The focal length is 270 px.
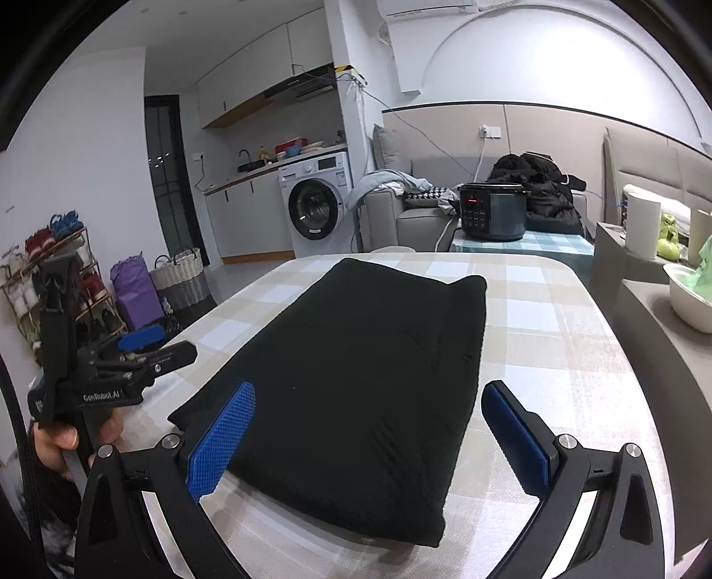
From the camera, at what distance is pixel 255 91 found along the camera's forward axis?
238.8 centimetres

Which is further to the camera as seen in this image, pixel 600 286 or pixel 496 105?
pixel 496 105

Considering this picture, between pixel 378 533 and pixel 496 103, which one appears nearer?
pixel 378 533

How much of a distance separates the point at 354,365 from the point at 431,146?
290.6 centimetres

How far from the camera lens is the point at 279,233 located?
2.92 meters

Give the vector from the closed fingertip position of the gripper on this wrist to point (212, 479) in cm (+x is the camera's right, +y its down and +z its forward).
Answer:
(-4.8, 1.6, -6.8)

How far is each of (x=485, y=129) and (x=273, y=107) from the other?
2681mm

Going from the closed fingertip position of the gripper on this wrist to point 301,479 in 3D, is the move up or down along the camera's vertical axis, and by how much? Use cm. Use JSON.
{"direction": "down", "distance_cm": 8.2}

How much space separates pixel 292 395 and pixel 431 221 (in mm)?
1833

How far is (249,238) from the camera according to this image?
3077 millimetres

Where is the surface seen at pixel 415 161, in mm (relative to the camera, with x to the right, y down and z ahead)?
(530, -1556, 2590)

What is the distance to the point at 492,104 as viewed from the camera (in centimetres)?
207.4

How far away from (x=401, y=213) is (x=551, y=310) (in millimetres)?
1896

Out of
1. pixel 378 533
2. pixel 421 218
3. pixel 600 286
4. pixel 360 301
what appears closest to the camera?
pixel 378 533

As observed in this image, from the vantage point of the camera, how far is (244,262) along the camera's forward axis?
127.88 inches

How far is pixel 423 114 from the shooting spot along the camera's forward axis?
92.48 inches

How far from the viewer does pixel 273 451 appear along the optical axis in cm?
18.0

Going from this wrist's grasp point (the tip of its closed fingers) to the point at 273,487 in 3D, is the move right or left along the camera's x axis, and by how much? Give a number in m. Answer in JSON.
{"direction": "left", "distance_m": 0.067}

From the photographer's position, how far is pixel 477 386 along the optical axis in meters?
0.24

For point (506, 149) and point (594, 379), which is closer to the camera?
point (594, 379)

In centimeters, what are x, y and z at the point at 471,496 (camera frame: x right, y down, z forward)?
(7.5, 13.4, 14.8)

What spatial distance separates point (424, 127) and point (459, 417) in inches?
119.33

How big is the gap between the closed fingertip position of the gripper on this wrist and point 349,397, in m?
0.11

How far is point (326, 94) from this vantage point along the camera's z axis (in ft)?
8.12

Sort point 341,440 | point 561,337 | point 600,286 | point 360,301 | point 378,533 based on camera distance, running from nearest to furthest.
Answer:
point 378,533, point 341,440, point 561,337, point 360,301, point 600,286

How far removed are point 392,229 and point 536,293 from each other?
1758mm

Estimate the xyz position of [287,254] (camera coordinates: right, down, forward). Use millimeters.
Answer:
(-909, -606, 3004)
